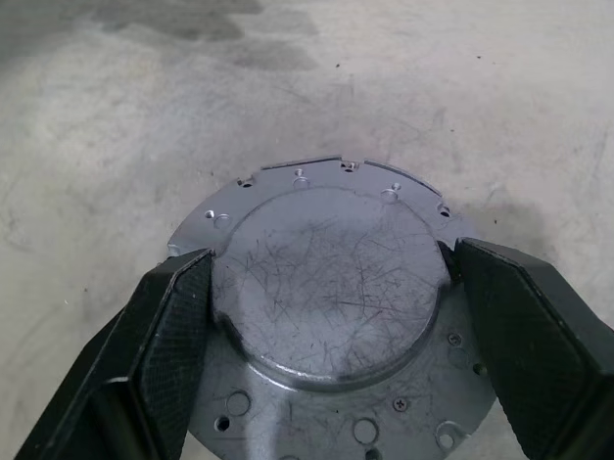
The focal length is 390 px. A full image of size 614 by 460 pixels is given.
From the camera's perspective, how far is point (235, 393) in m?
0.082

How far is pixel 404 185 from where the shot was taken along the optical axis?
0.390ft

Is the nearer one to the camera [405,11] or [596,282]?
[596,282]

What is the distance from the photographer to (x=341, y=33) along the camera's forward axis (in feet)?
0.716

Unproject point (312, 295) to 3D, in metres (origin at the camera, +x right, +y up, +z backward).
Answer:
(0.001, -0.015, -0.091)

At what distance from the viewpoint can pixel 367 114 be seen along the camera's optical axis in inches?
7.11

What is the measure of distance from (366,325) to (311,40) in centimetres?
18.4

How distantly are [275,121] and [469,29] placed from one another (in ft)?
0.397

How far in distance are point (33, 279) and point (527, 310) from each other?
162 mm

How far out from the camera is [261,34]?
0.225 meters

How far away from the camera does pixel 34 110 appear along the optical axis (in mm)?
206

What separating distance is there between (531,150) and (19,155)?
0.237 metres

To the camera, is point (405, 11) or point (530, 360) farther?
point (405, 11)

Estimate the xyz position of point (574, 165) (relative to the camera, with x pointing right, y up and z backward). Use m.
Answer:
(0.108, 0.026, -0.155)

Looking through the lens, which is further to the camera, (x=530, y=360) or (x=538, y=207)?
(x=538, y=207)

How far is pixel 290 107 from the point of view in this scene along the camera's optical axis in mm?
188

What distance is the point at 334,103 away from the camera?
187 mm
